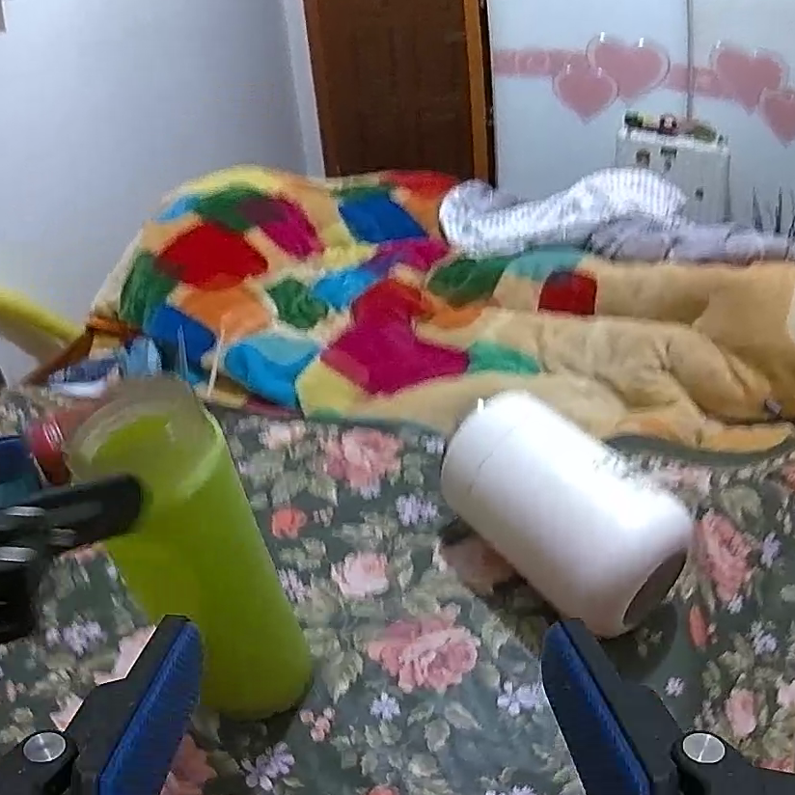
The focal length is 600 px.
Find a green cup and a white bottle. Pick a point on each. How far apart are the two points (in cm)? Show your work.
Green cup: pixel (198, 556), depth ≈ 20.7 cm
White bottle: pixel (564, 512), depth ≈ 27.1 cm
Difference in the image plane ≈ 15.4 cm
Depth difference = 27.1 - 20.7 = 6.4 cm
Total distance = sqrt(difference in the image plane^2 + depth difference^2) = sqrt(15.4^2 + 6.4^2) = 16.7 cm
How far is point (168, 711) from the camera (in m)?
0.092
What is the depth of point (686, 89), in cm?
143.5
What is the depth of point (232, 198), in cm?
91.6
